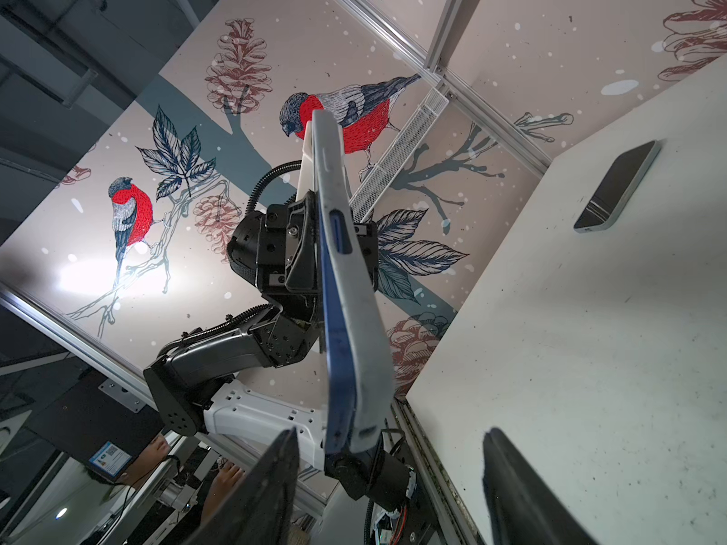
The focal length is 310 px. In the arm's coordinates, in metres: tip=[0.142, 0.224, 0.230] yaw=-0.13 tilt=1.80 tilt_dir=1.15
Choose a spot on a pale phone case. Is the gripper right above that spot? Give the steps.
Pale phone case: at (366, 330)
Going straight down, the gripper lands at: (387, 442)
Error right in the image ~ 0.024 m (measured parallel to the ground, though from here the point appears left of the landing spot)
Error up in the image ~ -0.007 m (measured parallel to the ground, though from here the point appears above the landing spot)
Image right, in the arm's axes = (cos(yaw), sin(yaw)) = (cos(-0.13), sin(-0.13)) = (0.992, -0.130)
Image up, in the arm's axes = (-sin(yaw), cos(yaw)) = (0.130, 0.992)
Move = error right * image right + error up * image up = 0.024 * (0.992, -0.130) + (-0.007) * (0.130, 0.992) = (0.023, -0.010) m
Goal = tip + move = (0.142, 0.224) + (0.023, -0.010) = (0.165, 0.214) m
Distance to move = sqrt(0.023**2 + (-0.010)**2) = 0.025 m
Lined up (within 0.02 m)? 0.025 >= 0.02, so no
